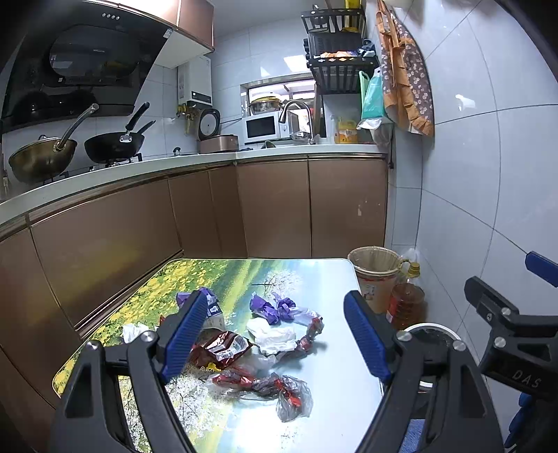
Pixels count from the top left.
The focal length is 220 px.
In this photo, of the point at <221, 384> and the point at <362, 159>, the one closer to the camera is the point at <221, 384>.
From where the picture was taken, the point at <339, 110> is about 57.2 inches away.
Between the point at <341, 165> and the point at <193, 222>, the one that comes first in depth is the point at <193, 222>.
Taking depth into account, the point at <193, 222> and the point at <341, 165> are 32.5 inches apart.
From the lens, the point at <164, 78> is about 45.5 inches away.
